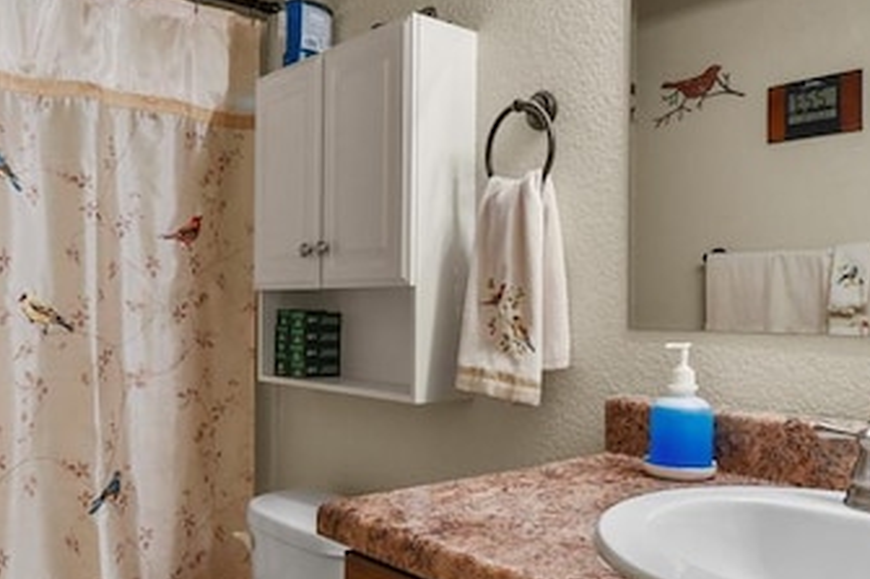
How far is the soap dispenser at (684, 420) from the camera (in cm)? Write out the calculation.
Edge pixels: (680, 342), (679, 480)
Real span ≈ 18.2 cm
Apparent span = √((680 − 679)² + (480 − 342)²) = 138 px
Focal length ≈ 820 px
Depth = focal length × real span ÷ apparent span = 820 × 18.2 ÷ 138 = 108.1 cm
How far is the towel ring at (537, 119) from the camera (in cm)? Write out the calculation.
Edge pixels: (543, 90), (543, 179)
Real span ≈ 15.5 cm
Apparent span = 179 − 90 = 89 px
Depth = focal length × real span ÷ apparent span = 820 × 15.5 ÷ 89 = 142.8 cm
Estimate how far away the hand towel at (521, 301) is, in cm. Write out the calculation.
Edge pixels: (534, 169), (511, 401)
Real span ≈ 38.7 cm
Apparent span = √((534 − 511)² + (401 − 169)²) = 233 px
Depth = focal length × real span ÷ apparent span = 820 × 38.7 ÷ 233 = 136.2 cm
